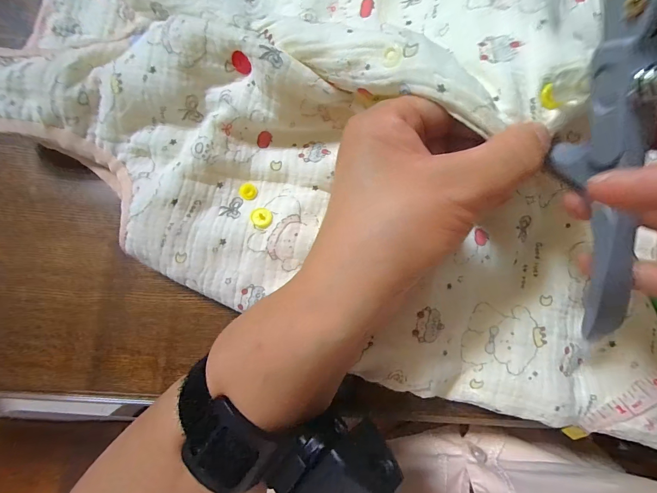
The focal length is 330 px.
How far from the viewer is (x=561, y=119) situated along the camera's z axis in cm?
14.5

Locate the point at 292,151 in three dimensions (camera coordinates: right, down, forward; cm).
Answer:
(-2.2, -5.9, 20.4)

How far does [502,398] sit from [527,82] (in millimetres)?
164

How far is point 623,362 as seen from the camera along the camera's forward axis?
0.191 m

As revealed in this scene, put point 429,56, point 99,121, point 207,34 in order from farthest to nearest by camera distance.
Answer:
point 99,121 → point 207,34 → point 429,56

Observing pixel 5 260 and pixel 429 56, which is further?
pixel 5 260

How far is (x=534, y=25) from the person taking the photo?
0.151 m

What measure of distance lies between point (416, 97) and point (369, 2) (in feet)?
0.334

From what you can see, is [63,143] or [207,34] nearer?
[207,34]

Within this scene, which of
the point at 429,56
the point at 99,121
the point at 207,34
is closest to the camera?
the point at 429,56

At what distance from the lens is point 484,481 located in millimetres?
206

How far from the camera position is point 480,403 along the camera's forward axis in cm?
19.2

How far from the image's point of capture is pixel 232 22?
0.179 meters

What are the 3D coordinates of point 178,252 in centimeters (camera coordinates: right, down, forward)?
(-8.7, 0.4, 19.2)

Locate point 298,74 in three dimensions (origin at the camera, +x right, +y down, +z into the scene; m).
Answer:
(-0.016, -0.092, 0.176)

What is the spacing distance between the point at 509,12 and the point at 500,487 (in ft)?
0.866

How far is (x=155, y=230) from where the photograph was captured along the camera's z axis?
0.617 feet

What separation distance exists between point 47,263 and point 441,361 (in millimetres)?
263

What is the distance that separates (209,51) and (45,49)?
113 millimetres

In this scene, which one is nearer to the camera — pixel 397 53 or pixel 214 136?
pixel 397 53

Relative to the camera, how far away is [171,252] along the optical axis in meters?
0.191

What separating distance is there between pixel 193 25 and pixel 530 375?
10.52 inches

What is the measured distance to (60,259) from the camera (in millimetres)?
246
